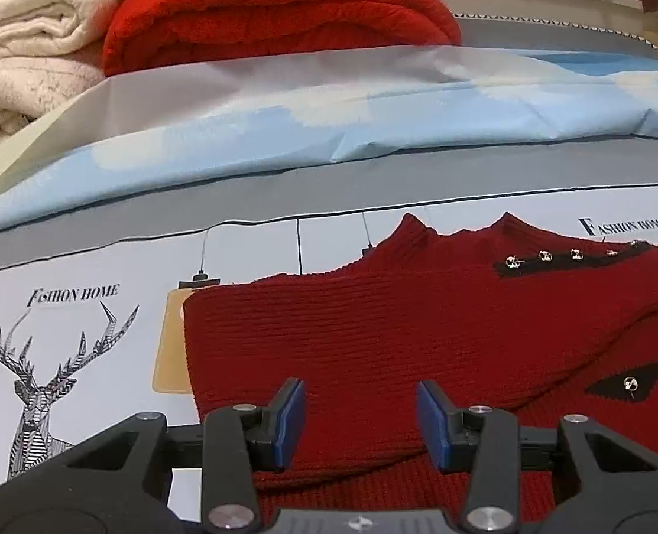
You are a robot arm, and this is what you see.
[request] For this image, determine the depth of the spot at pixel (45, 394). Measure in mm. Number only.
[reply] 328
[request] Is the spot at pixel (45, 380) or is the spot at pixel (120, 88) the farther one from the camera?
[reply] spot at pixel (120, 88)
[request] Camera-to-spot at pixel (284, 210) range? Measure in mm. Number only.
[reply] 478
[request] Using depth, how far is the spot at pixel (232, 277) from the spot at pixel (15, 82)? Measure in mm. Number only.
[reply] 548
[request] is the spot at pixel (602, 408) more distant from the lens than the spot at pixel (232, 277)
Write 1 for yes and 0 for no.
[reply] 0
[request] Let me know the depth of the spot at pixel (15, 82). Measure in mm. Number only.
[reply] 540
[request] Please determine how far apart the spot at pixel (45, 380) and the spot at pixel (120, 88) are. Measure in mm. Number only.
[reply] 427
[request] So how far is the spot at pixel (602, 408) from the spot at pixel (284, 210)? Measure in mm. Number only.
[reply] 365
